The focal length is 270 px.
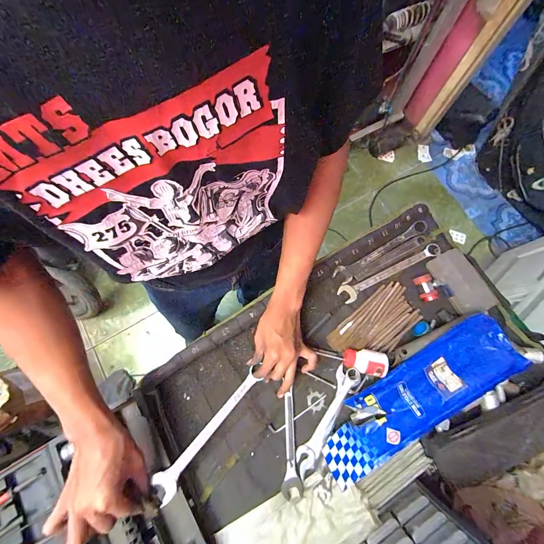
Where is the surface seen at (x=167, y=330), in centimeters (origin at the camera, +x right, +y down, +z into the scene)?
(-49.1, 27.2, 124.4)

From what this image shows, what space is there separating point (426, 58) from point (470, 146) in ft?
1.887

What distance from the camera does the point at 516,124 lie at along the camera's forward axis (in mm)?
1262

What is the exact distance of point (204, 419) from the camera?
1.508ft

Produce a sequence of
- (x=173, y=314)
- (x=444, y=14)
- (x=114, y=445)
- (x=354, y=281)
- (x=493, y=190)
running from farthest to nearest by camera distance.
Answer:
(x=493, y=190)
(x=444, y=14)
(x=173, y=314)
(x=354, y=281)
(x=114, y=445)

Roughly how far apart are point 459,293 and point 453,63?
119.4 cm

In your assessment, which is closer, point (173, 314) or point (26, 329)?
point (26, 329)

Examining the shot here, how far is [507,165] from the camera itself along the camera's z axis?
4.353ft

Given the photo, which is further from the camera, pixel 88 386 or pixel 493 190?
pixel 493 190

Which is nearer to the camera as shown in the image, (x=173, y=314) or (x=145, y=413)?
(x=145, y=413)

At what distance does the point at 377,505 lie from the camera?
0.412m

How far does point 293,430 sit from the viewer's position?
17.95 inches

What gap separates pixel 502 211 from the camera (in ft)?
4.304

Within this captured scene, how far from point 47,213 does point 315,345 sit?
431 millimetres

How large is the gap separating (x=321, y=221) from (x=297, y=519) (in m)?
0.459

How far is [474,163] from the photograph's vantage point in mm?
1419

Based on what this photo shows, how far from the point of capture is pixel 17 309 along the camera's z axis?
11.80 inches

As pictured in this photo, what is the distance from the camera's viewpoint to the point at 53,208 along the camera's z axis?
19.1 cm

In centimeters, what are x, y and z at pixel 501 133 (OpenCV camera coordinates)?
(114.1, -68.7, 131.8)

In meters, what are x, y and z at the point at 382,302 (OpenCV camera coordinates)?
(0.209, 0.059, 0.504)

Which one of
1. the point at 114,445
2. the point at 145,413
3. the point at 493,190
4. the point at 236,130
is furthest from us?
the point at 493,190

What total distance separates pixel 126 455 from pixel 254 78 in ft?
1.484

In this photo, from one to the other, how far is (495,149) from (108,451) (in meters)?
1.902
